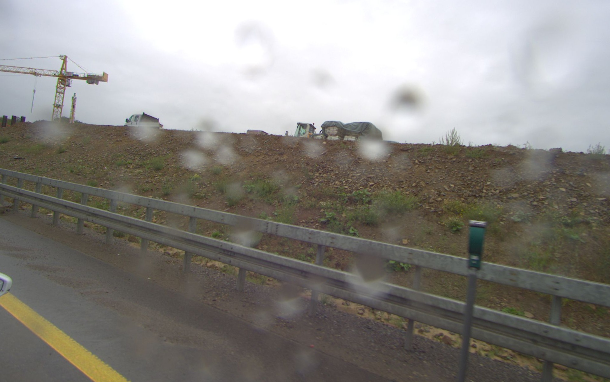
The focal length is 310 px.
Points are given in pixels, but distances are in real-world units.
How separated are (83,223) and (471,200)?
35.3 feet

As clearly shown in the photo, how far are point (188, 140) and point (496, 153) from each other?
1680 centimetres

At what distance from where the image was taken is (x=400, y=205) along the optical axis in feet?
31.2

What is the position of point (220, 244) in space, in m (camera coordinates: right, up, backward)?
(-2.40, -1.19, -8.71)

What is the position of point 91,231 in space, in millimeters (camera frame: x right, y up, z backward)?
(-5850, -832, -8549)

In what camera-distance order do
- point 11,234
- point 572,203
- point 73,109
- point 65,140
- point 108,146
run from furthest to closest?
point 73,109 > point 65,140 > point 108,146 > point 572,203 > point 11,234

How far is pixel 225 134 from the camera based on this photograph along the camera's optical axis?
65.9ft

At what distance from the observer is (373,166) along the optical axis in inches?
496

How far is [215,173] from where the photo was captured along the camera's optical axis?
49.3ft

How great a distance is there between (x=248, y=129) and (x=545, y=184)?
1646 cm

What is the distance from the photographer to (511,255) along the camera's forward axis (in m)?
7.17

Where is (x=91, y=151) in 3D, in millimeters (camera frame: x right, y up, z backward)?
(-14481, 3099, -21091)

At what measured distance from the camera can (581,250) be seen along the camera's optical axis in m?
6.49

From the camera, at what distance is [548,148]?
12373 mm

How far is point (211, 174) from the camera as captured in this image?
15043mm

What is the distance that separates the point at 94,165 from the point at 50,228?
12.6 meters

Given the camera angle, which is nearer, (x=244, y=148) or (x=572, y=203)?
(x=572, y=203)

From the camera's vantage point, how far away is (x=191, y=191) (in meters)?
12.8

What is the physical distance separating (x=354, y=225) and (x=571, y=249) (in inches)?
197

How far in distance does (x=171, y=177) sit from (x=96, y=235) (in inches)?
306

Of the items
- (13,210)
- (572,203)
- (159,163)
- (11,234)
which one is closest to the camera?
(11,234)

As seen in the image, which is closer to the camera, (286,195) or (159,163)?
(286,195)

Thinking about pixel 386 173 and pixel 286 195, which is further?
pixel 386 173
